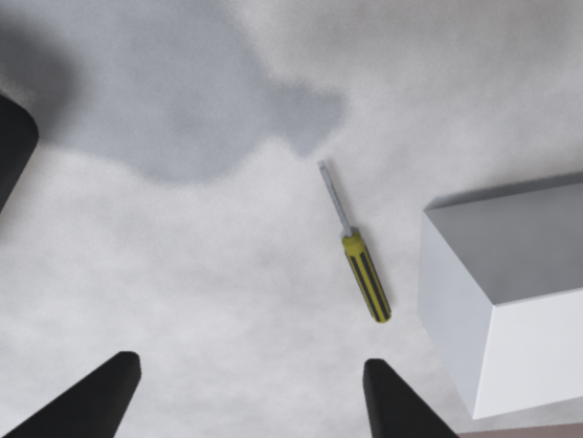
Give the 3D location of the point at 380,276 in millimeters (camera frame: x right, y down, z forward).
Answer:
(52, 33, 262)

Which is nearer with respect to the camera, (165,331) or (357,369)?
(165,331)

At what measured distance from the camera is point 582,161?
9.39 inches

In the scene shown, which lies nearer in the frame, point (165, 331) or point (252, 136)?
point (252, 136)

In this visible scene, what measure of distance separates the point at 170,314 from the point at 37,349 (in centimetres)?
7.6

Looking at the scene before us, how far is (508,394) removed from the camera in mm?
214

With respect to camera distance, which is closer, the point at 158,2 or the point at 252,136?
the point at 158,2

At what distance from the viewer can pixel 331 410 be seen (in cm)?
32.6

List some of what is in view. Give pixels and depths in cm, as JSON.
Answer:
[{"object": "box", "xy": [533, 293], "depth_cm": 18.2}, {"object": "screwdriver", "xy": [360, 261], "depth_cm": 23.9}]

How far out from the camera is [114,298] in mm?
243

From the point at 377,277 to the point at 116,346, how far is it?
0.510 ft

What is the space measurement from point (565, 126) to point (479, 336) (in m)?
0.118

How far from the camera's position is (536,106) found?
21.7 centimetres

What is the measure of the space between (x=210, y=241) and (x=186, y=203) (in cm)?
2.5

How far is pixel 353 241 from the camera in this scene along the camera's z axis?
23.3 cm

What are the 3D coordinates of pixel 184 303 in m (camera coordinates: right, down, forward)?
(-0.060, 0.047, 0.252)

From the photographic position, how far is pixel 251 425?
0.322 meters

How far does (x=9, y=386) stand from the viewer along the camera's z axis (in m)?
0.267
